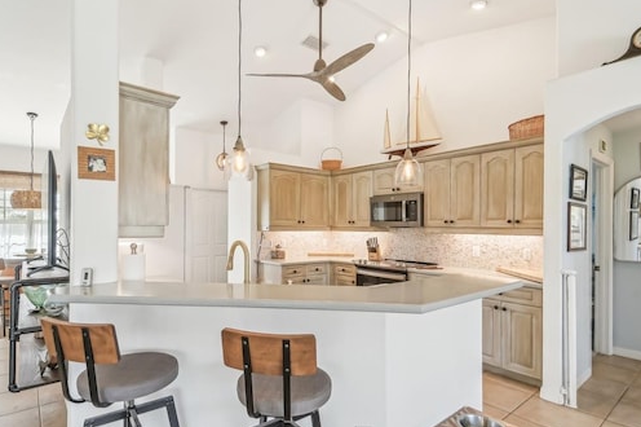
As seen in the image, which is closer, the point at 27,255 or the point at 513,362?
the point at 513,362

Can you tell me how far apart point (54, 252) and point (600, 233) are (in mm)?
5409

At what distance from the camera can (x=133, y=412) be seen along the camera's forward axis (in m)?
1.65

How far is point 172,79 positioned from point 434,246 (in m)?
4.00

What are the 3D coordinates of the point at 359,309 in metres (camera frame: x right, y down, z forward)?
(0.17, 0.42, 1.55)

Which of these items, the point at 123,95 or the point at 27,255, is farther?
the point at 27,255

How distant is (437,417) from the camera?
2.10m

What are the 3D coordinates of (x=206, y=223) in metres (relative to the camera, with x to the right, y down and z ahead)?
(-1.93, 0.17, 5.91)

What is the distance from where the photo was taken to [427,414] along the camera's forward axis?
2.03 metres

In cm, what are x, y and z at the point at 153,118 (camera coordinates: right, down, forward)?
(-109, -62, 229)

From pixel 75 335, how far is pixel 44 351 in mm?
2840

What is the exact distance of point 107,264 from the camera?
6.63 ft

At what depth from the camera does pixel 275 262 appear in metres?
4.92

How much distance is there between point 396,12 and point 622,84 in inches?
90.8

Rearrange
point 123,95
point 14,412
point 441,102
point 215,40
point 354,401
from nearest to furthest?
point 354,401
point 123,95
point 14,412
point 215,40
point 441,102

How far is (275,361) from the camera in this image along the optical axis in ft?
4.46

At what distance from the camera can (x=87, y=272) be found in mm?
1932

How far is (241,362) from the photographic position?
143 centimetres

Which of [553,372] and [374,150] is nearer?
[553,372]

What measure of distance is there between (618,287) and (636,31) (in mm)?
2800

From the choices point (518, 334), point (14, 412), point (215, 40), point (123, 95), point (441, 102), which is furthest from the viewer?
point (441, 102)

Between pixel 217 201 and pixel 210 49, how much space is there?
8.64 ft

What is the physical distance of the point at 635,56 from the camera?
9.32 feet
